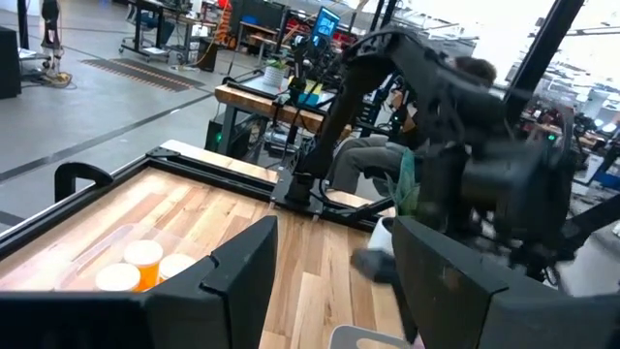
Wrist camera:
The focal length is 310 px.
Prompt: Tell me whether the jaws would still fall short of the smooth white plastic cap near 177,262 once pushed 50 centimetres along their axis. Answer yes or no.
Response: no

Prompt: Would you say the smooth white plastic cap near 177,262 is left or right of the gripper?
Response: left

